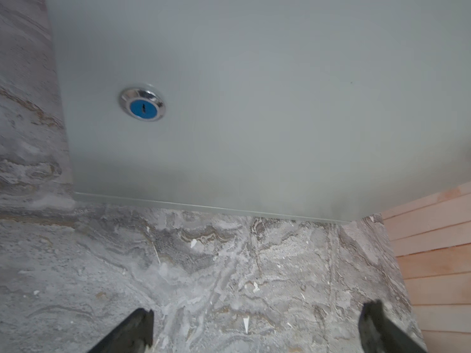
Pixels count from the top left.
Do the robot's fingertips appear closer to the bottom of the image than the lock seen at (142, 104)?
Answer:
Yes.
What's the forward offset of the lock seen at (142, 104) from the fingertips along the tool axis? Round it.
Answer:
About 3 in.
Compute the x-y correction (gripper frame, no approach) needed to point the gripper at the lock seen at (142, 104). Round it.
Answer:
3 in to the left, 3 in up.
